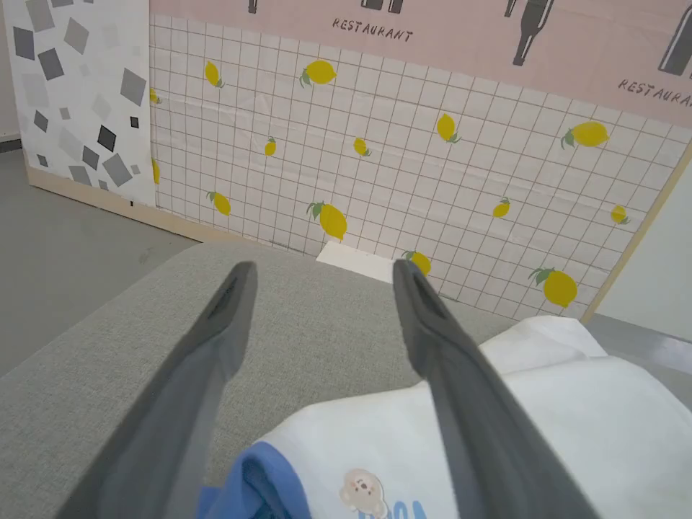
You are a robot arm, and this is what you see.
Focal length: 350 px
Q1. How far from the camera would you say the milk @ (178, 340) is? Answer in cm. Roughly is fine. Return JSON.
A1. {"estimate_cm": null}

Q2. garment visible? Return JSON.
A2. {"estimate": true}

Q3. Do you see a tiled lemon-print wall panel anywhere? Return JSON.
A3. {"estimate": true}

